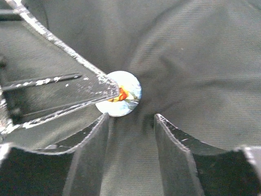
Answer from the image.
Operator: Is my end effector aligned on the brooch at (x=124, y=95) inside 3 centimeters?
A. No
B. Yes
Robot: B
